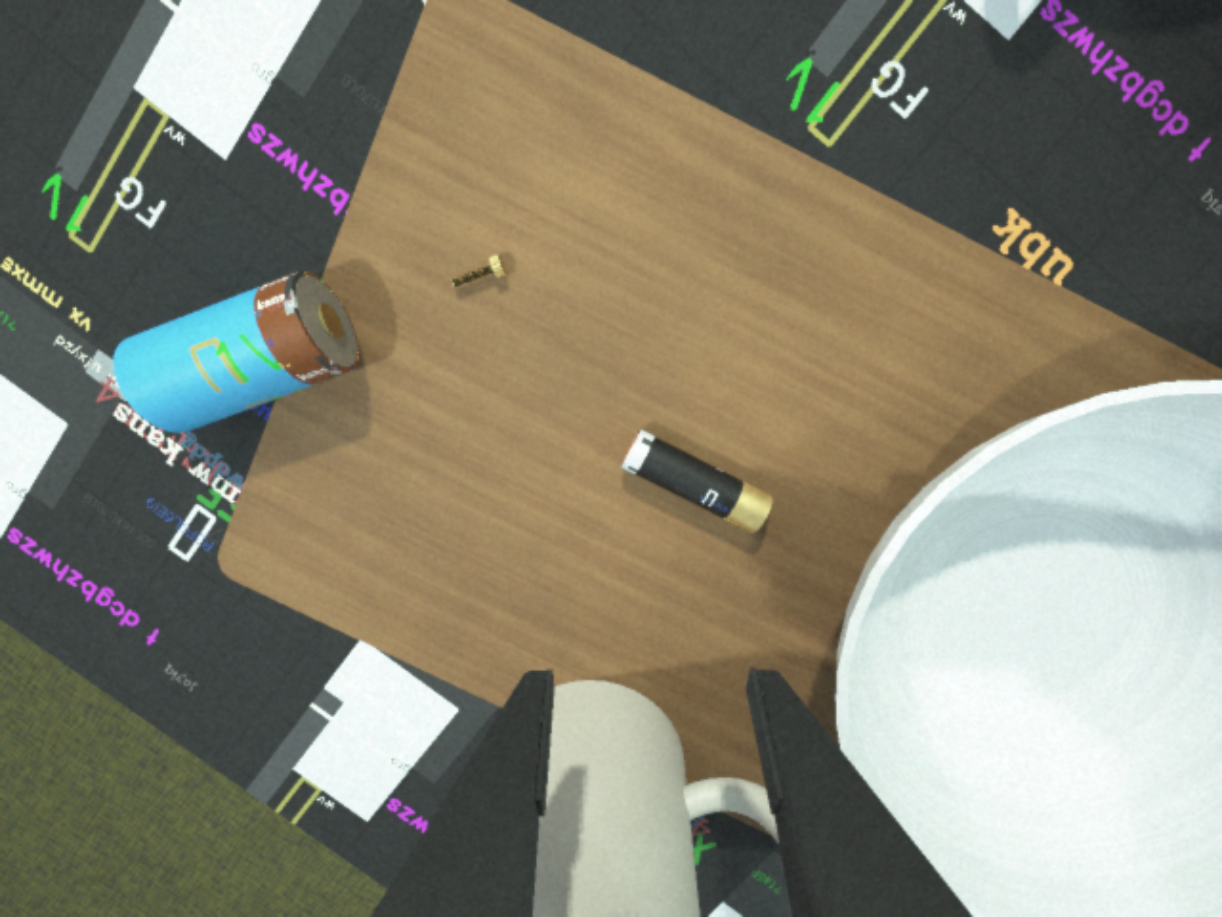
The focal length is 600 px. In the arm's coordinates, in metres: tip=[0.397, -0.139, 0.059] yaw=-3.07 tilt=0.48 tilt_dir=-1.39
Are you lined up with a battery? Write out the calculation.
Battery: pixel (697, 482)
Where the gripper would land: (647, 534)
Gap right in the image ≈ 0.017 m
Gap up in the image ≈ 0.022 m
Image right, in the arm's axes = (cos(yaw), sin(yaw)) = (cos(-3.07), sin(-3.07)) = (-0.997, -0.072)
Image up, in the arm's axes = (-sin(yaw), cos(yaw)) = (0.072, -0.997)
Move = gap right × image right + gap up × image up = 0.017 × (-0.997, -0.072) + 0.022 × (0.072, -0.997) = (-0.015, -0.023) m
Goal = tip + move = (0.397, -0.139) + (-0.015, -0.023) = (0.382, -0.162) m
Distance to move = √((-0.015)² + (-0.023)²) = 0.027 m
Lined up (within 0.02 m)? 0.027 ≥ 0.02, so no
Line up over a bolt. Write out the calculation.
Bolt: pixel (484, 272)
Where the gripper would land: (647, 534)
Gap right in the image ≈ -0.054 m
Gap up in the image ≈ 0.090 m
Image right, in the arm's axes = (cos(yaw), sin(yaw)) = (cos(-3.07), sin(-3.07)) = (-0.997, -0.072)
Image up, in the arm's axes = (-sin(yaw), cos(yaw)) = (0.072, -0.997)
Move = gap right × image right + gap up × image up = -0.054 × (-0.997, -0.072) + 0.090 × (0.072, -0.997) = (0.060, -0.086) m
Goal = tip + move = (0.397, -0.139) + (0.060, -0.086) = (0.457, -0.225) m
Distance to move = √(0.060² + (-0.086)²) = 0.105 m
Lined up to begin with (within 0.02 m)? 0.105 ≥ 0.02, so no
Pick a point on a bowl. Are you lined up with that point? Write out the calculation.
Bowl: pixel (1054, 663)
Where the gripper would land: (647, 534)
Gap right in the image ≈ 0.143 m
Gap up in the image ≈ -0.043 m
Image right, in the arm's axes = (cos(yaw), sin(yaw)) = (cos(-3.07), sin(-3.07)) = (-0.997, -0.072)
Image up, in the arm's axes = (-sin(yaw), cos(yaw)) = (0.072, -0.997)
Move = gap right × image right + gap up × image up = 0.143 × (-0.997, -0.072) + (-0.043) × (0.072, -0.997) = (-0.146, 0.033) m
Goal = tip + move = (0.397, -0.139) + (-0.146, 0.033) = (0.251, -0.106) m
Distance to move = √((-0.146)² + 0.033²) = 0.150 m
Lined up (within 0.02 m)? 0.150 ≥ 0.02, so no
